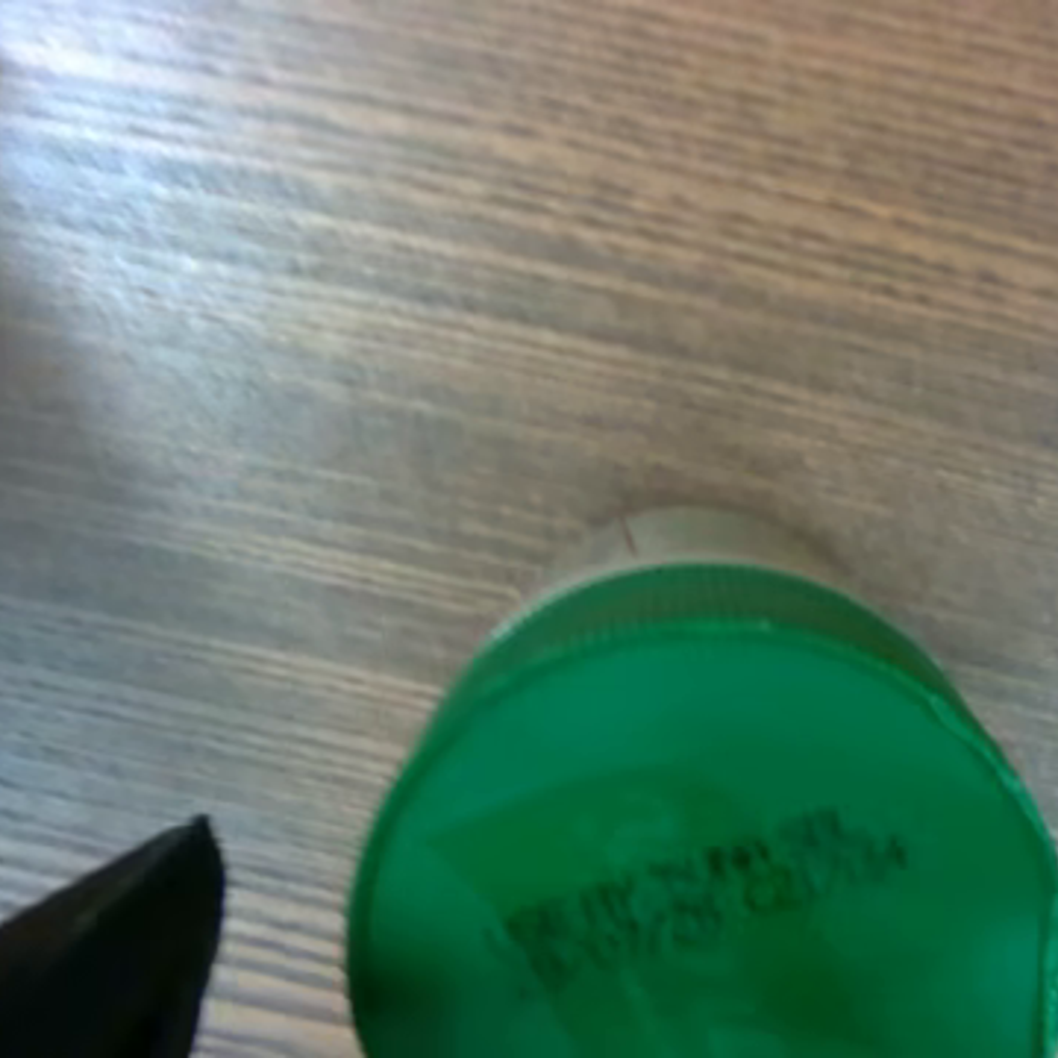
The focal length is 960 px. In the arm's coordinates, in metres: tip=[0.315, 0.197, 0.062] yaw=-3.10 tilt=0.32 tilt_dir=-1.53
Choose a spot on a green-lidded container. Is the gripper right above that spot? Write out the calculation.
Green-lidded container: at (706, 768)
Where the gripper would land: (649, 877)
Gap right in the image ≈ 0.006 m
Gap up in the image ≈ 0.015 m
Image right, in the arm's axes = (cos(yaw), sin(yaw)) = (cos(-3.10), sin(-3.10)) = (-0.999, -0.042)
Image up, in the arm's axes = (-sin(yaw), cos(yaw)) = (0.042, -0.999)
Move = gap right · image right + gap up · image up = 0.006 · (-0.999, -0.042) + 0.015 · (0.042, -0.999) = (-0.005, -0.015) m
Target = tip + move = (0.315, 0.197) + (-0.005, -0.015) = (0.310, 0.182) m
Distance to move = √((-0.005)² + (-0.015)²) = 0.016 m
Lined up (within 0.02 m)? 0.016 < 0.02, so yes
